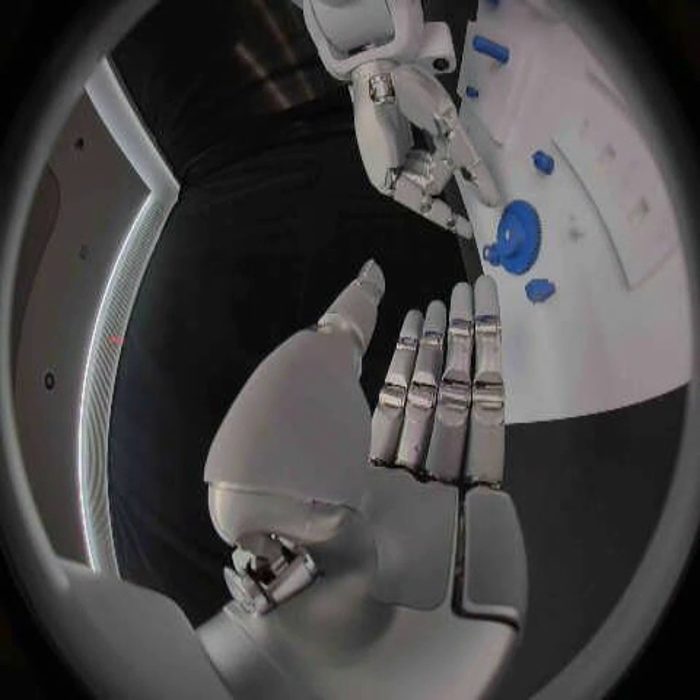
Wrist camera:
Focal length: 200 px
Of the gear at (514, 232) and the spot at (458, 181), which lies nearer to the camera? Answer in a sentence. The gear at (514, 232) and the spot at (458, 181) differ in depth, and the closer of them is the gear at (514, 232).
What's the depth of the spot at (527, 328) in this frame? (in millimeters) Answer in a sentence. The spot at (527, 328) is at a depth of 154mm.
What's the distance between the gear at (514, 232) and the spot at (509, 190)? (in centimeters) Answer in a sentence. As the crow flies, the gear at (514, 232) to the spot at (509, 190) is 5.7cm.
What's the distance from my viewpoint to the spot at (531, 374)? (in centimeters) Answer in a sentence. The spot at (531, 374) has a depth from the camera of 14.9cm.
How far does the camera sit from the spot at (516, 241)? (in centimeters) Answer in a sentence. The distance from the camera to the spot at (516, 241) is 14.0cm.
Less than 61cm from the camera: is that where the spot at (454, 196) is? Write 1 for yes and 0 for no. 1
